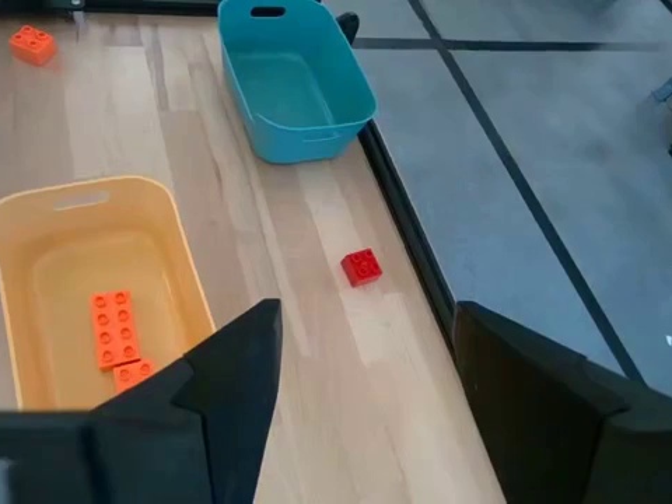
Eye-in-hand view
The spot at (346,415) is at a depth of 0.437m.
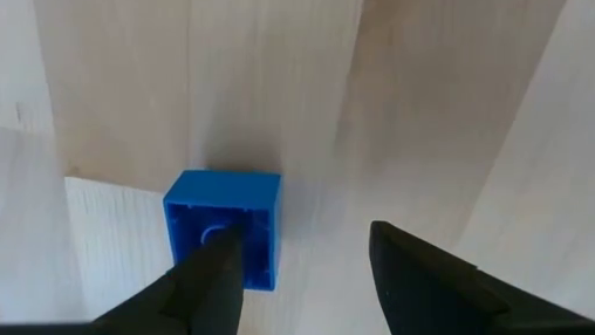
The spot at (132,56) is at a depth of 0.116m.
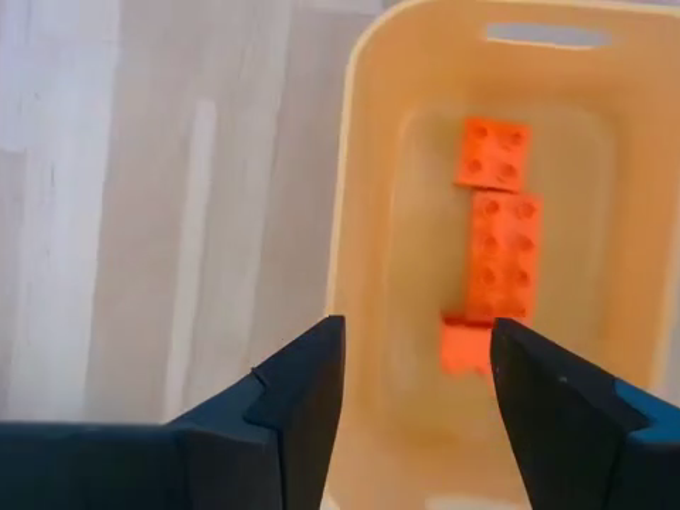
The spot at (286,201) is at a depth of 0.251m.
